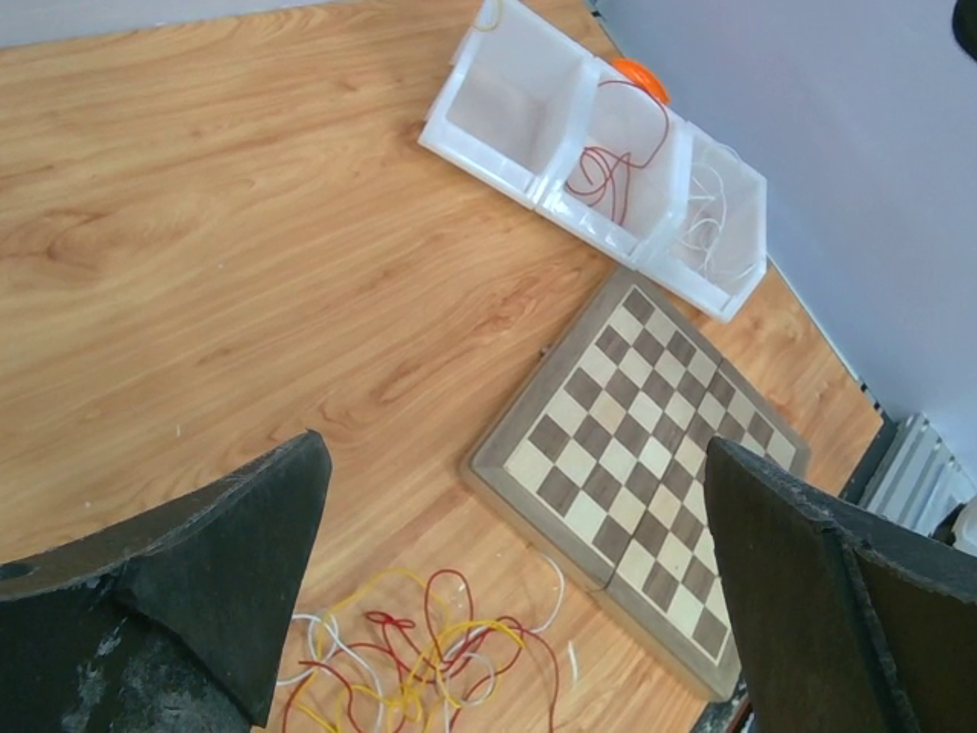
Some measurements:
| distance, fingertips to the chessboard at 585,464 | 40cm. |
